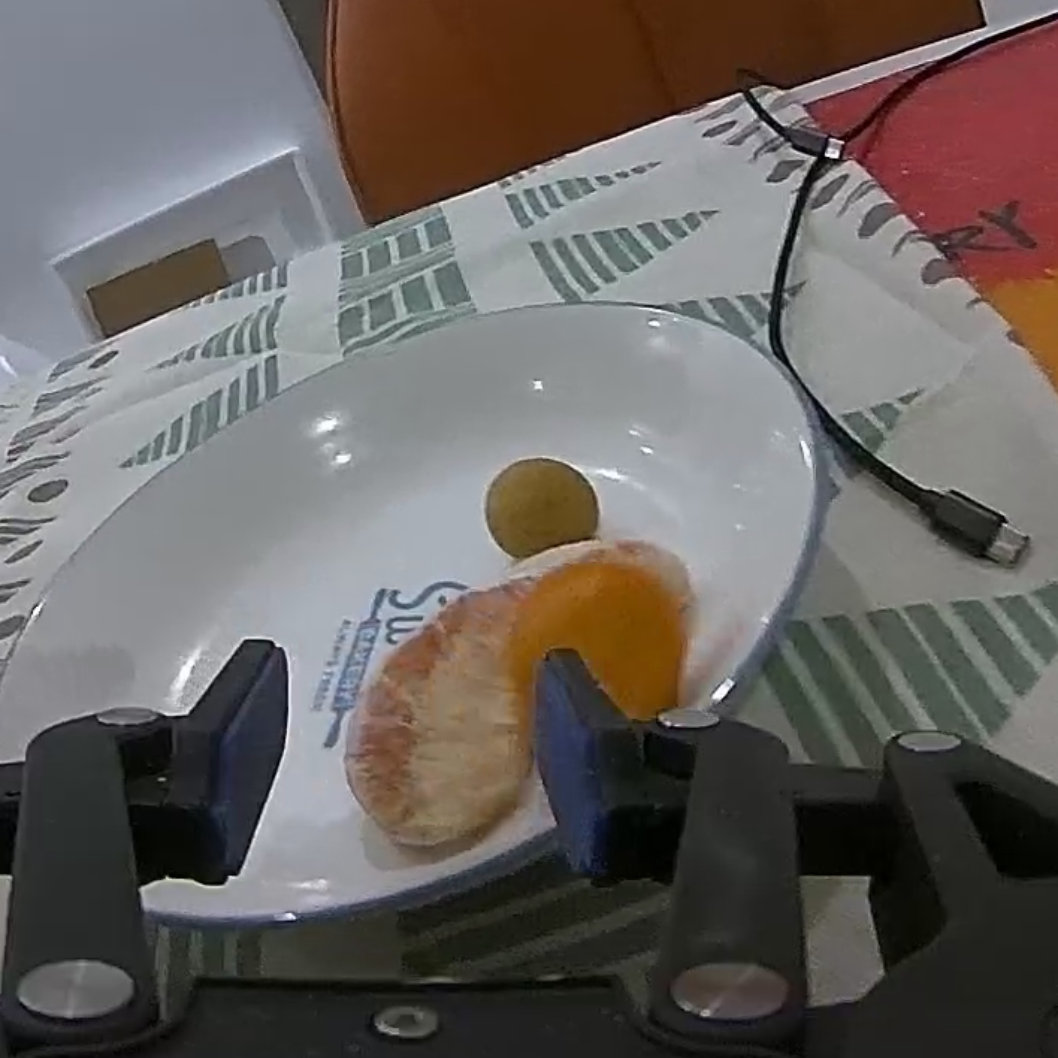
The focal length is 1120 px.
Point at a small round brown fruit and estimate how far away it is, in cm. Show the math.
Location: (541, 504)
Endpoints: (484, 521), (593, 488)
Apparent size = √((593 − 484)² + (521 − 488)²) = 114 px
Real size ≈ 2.8 cm
Distance from the camera = focal length × real size / apparent size = 1120 × 2.8 / 114 = 27.5 cm
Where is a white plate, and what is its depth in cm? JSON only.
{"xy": [765, 396], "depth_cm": 24.2}
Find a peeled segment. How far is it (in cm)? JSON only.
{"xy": [444, 740], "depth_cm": 21.6}
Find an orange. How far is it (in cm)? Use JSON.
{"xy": [616, 620], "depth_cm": 19.4}
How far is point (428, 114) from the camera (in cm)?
73.1
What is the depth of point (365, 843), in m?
0.22
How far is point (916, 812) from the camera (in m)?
0.07
